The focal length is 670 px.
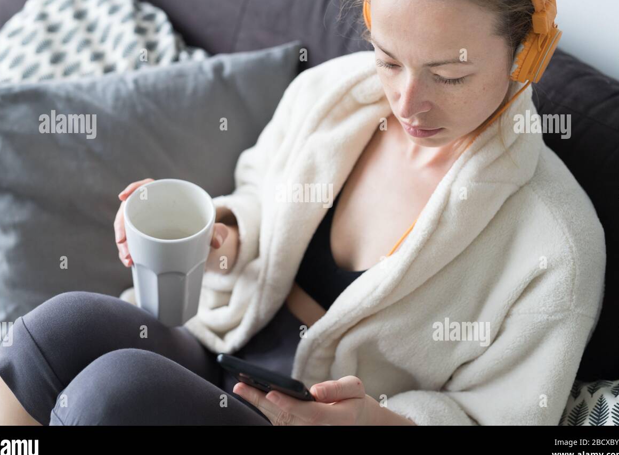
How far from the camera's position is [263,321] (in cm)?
123

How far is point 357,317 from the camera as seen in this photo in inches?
42.6

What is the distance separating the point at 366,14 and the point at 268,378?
55 centimetres

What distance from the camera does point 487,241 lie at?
3.38 ft

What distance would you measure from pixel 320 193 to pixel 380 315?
0.80ft

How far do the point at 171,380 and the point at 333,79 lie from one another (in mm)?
638

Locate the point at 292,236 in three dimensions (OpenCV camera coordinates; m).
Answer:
(-0.03, 0.02, 1.17)

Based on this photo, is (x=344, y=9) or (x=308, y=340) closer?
(x=308, y=340)

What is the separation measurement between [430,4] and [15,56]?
1.05 meters

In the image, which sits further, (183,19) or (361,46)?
(183,19)

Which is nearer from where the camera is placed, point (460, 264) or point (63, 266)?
point (460, 264)

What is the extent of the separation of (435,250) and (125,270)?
0.64m

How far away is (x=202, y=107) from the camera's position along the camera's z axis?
4.51ft

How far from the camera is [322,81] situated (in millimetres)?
1255

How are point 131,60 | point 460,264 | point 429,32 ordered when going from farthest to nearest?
point 131,60
point 460,264
point 429,32

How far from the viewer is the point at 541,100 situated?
1.16m

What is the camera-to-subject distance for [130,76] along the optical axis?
54.0 inches

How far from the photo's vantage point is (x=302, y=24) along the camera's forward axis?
1438mm

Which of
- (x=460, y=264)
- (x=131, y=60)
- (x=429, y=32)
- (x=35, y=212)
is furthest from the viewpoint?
(x=131, y=60)

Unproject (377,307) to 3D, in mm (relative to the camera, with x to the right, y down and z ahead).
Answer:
(108, 127, 1064)

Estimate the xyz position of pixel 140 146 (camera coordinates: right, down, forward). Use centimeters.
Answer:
(-34, -16, 133)

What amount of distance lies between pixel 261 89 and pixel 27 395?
769mm

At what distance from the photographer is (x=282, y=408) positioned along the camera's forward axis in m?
0.84
